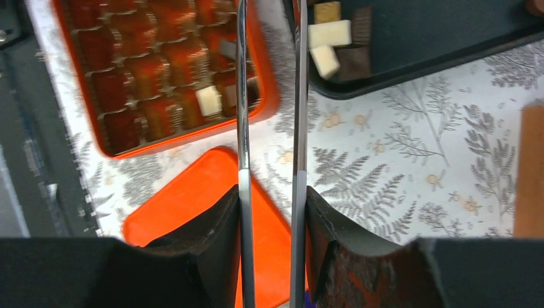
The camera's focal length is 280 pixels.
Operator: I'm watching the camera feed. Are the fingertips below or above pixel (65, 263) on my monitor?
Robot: The fingertips appear above pixel (65, 263) in the camera image.
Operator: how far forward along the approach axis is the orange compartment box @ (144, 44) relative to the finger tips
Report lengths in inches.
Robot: It's 7.9 inches.
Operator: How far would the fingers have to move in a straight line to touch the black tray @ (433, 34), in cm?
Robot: roughly 21.5 centimeters
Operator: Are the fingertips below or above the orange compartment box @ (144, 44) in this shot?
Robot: In the shot, the fingertips are below the orange compartment box @ (144, 44).
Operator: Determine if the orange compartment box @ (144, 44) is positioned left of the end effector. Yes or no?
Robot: yes
